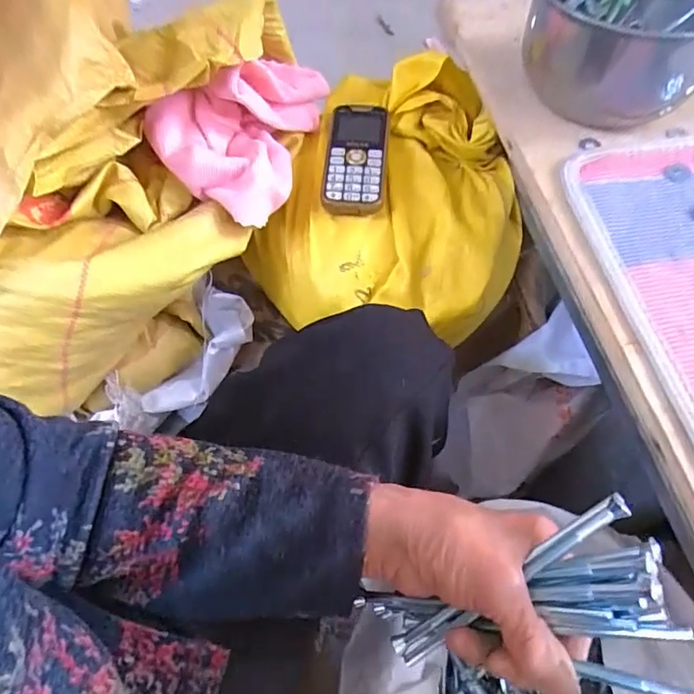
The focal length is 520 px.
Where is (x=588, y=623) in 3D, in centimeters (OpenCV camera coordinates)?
(11.8, 13.5, 25.2)

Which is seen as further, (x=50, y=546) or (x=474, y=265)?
(x=474, y=265)

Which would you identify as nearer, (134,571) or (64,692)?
(64,692)

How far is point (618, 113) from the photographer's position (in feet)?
1.495

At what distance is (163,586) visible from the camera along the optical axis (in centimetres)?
31.2

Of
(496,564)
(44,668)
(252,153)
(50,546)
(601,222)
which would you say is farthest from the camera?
(252,153)

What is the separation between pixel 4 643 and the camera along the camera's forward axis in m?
0.192

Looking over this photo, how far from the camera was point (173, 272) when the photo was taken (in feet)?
1.434

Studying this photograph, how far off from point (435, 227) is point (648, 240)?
0.182 m

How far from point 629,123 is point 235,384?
40.7 cm

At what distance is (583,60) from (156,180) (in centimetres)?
38.9

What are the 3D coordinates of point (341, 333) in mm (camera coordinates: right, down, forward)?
(-4, -9, 378)

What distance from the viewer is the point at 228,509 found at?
29.7 centimetres

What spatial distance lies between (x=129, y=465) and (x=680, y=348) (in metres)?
0.354

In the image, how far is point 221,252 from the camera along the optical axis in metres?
0.454

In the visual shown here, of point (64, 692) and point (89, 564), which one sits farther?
point (89, 564)

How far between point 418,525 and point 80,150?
0.390m

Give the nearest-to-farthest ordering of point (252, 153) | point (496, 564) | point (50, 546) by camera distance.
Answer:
point (496, 564) → point (50, 546) → point (252, 153)

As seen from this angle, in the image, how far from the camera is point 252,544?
0.294 meters

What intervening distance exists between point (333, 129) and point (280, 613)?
0.450m

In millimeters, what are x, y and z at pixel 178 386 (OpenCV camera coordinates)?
(-181, 43, 567)

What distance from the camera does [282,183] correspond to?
1.523 ft

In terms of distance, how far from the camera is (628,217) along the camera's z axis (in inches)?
15.64
